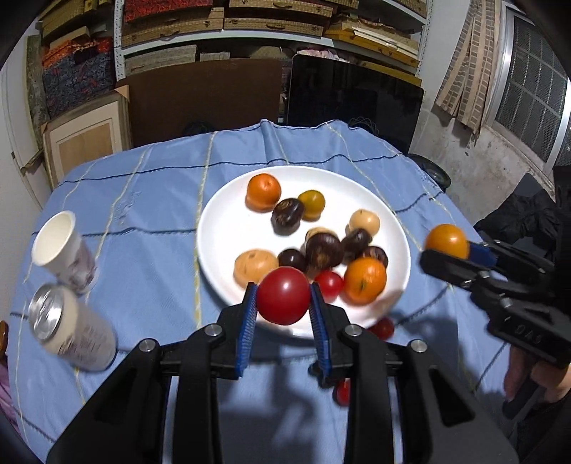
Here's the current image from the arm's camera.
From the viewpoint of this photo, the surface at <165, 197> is 310 millimetres away.
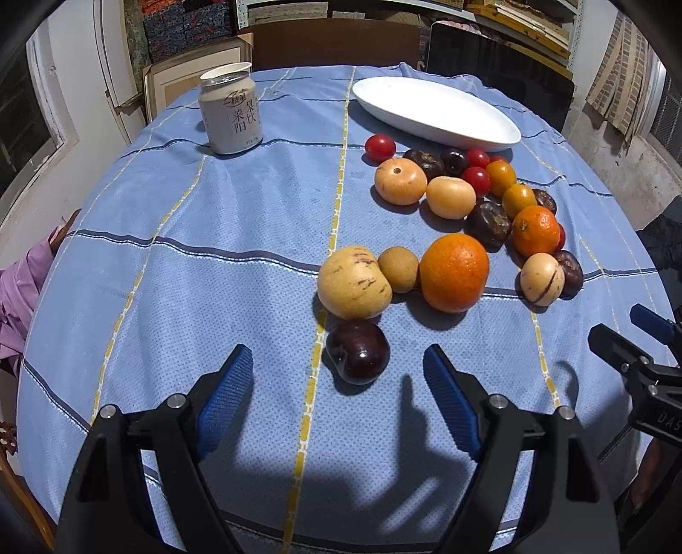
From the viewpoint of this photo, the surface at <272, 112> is 317 millimetres away.
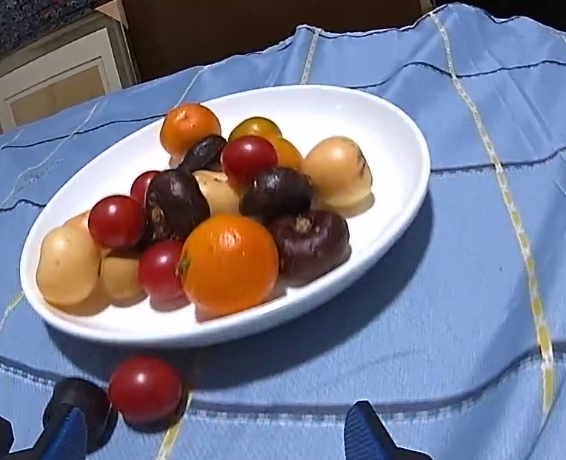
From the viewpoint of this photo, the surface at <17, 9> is 1280 millimetres away.
